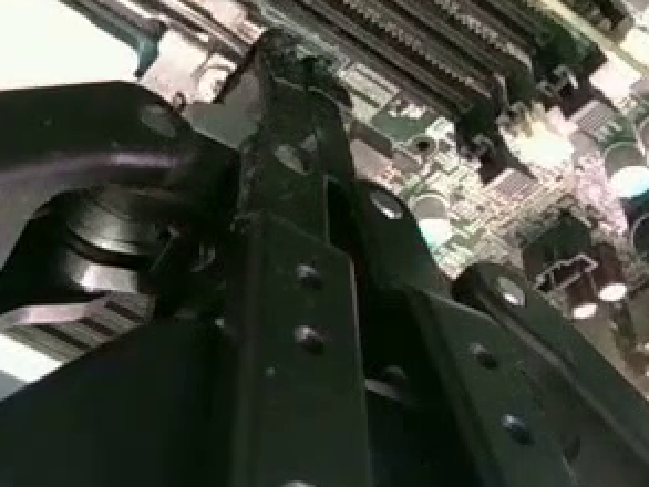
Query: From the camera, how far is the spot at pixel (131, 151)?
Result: 0.100 metres
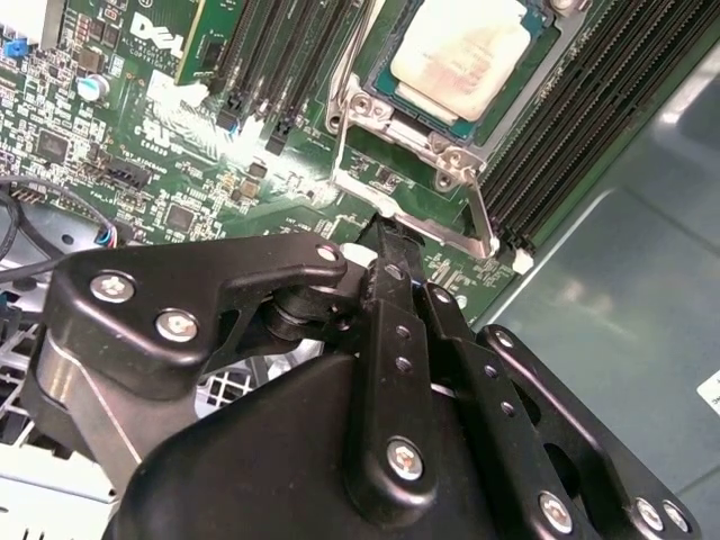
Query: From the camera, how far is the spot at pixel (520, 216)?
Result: 0.211 metres
